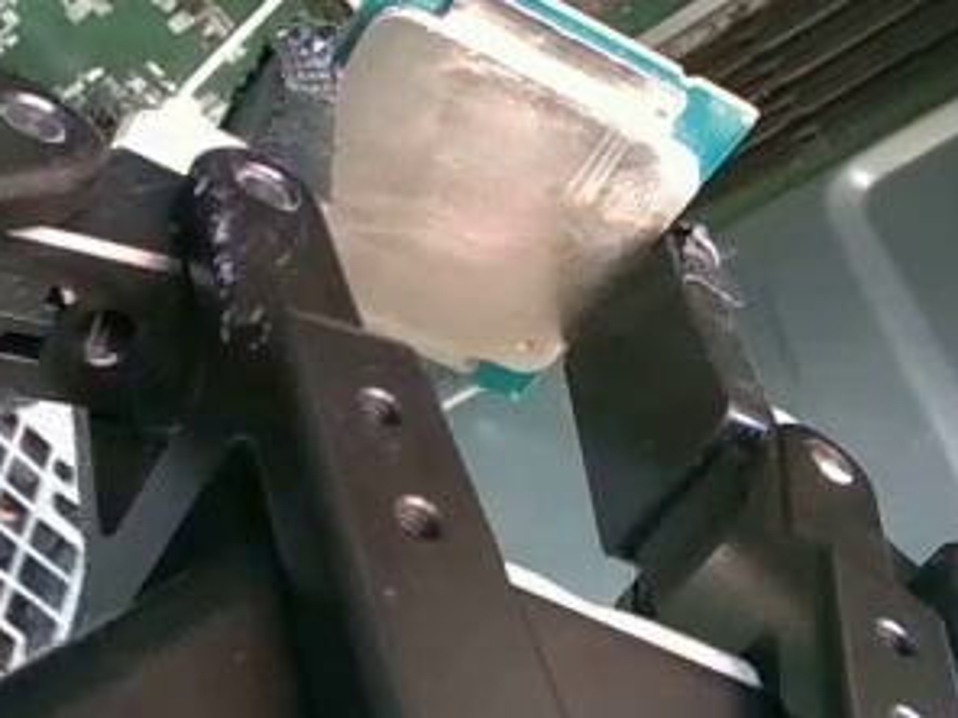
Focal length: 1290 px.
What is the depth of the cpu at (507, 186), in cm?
14.9
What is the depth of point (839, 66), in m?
0.297
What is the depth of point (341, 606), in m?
0.071
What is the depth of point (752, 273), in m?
0.307
